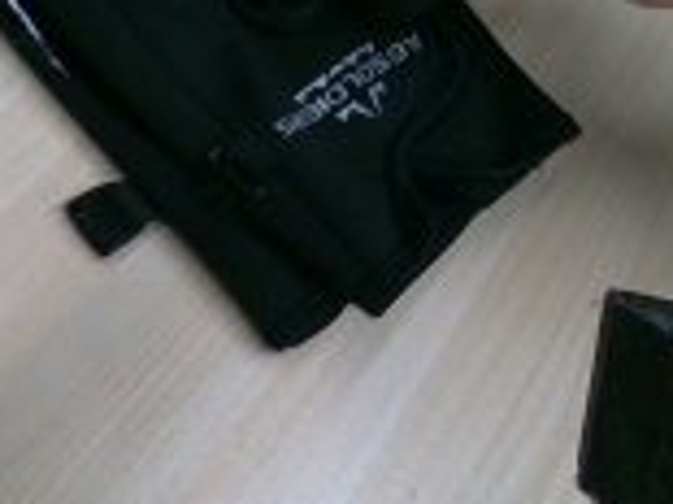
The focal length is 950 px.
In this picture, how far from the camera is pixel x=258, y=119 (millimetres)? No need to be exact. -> 208 mm
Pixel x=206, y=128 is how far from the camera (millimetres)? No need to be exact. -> 200 mm
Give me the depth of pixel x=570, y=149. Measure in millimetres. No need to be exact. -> 292 mm
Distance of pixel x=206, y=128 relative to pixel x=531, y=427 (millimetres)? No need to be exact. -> 107 mm
